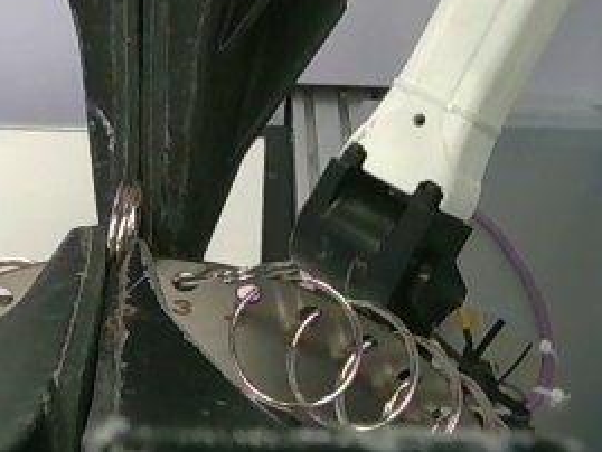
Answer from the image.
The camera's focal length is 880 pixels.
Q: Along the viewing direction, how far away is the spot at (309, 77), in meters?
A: ~0.803 meters
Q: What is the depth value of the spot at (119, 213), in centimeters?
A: ~15.8 centimeters
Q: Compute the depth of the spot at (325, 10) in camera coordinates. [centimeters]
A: ~19.4 centimeters
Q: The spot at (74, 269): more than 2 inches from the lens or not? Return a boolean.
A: True
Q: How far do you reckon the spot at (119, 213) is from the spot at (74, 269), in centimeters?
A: ~3.8 centimeters
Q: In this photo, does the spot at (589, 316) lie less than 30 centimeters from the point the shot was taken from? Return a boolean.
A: False
